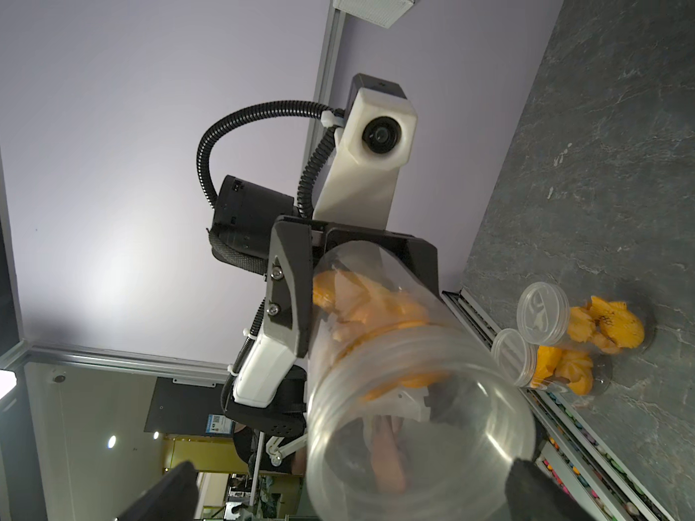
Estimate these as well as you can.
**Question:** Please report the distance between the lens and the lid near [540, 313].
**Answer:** About 359 millimeters.

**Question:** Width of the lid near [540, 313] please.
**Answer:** About 56 millimeters.

